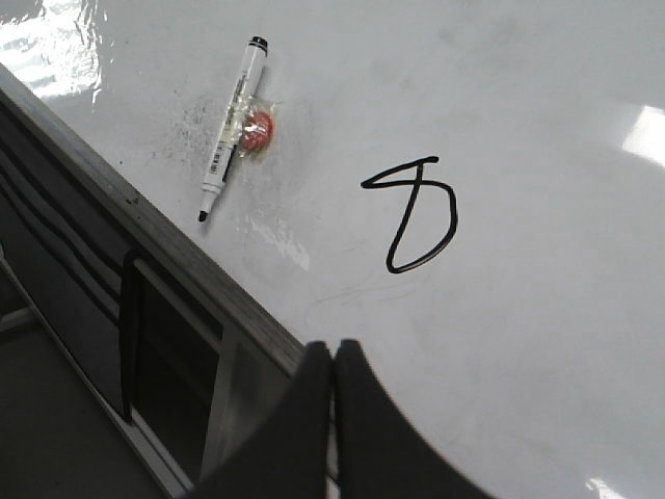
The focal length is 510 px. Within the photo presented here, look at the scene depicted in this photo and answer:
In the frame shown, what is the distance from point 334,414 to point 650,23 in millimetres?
308

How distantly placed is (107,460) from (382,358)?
0.96 metres

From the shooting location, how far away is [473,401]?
0.27 metres

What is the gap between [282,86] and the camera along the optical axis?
15.03 inches

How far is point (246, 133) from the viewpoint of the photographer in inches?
14.32

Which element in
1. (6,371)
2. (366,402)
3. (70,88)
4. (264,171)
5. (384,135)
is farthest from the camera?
(6,371)

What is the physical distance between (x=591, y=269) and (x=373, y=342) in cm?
12.5

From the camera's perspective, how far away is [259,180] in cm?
36.6

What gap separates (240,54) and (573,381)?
327 millimetres

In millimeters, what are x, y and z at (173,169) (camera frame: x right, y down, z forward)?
(-128, -54, 399)

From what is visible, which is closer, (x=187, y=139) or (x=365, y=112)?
(x=365, y=112)

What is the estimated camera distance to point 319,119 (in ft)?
1.18

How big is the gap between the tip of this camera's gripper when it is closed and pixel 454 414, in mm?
181

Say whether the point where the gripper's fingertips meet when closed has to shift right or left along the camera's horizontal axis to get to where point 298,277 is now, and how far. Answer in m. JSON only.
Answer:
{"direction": "left", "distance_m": 0.025}

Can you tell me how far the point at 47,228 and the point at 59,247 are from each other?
0.03 meters

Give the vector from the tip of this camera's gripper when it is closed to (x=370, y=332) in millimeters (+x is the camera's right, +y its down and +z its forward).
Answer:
(20, 24, 187)

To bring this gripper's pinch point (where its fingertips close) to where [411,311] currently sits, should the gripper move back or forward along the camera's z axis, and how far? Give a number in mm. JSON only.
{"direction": "forward", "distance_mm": 181}

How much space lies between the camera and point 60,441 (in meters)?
1.06

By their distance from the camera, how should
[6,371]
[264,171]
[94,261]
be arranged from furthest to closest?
[6,371]
[94,261]
[264,171]

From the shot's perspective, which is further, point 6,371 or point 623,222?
point 6,371

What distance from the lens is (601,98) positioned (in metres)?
0.29

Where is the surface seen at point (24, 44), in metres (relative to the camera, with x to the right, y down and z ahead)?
(-0.318, -0.198, 0.523)

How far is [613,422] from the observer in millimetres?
247

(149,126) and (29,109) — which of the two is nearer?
(149,126)

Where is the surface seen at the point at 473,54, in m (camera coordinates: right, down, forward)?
(0.087, -0.117, 0.327)

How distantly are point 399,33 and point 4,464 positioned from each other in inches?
44.98

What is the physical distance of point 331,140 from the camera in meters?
0.35
